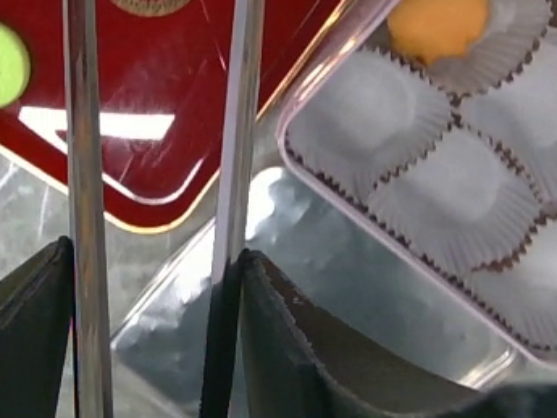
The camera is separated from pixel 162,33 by thirty centimetres.
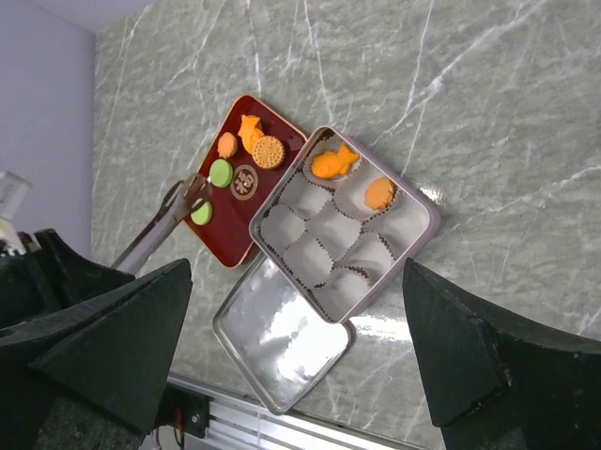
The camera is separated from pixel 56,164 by seventy-seven centimetres.
